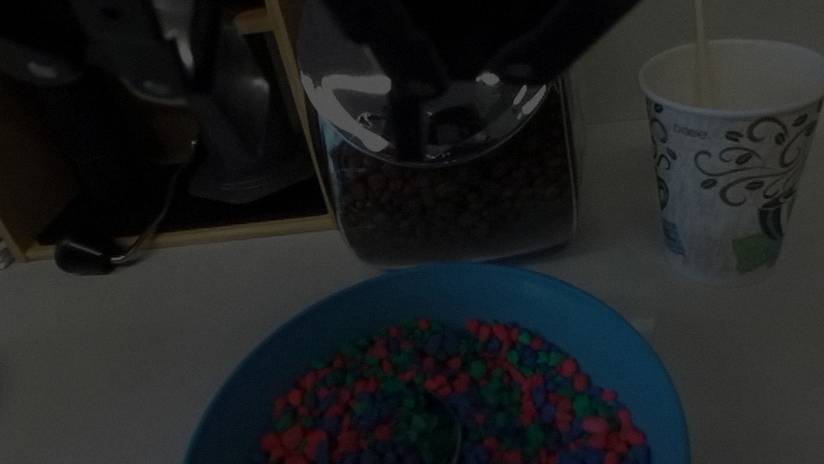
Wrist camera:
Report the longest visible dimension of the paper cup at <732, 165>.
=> around 13.2 cm
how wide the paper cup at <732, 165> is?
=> around 7.7 cm
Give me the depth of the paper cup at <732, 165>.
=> around 31.8 cm
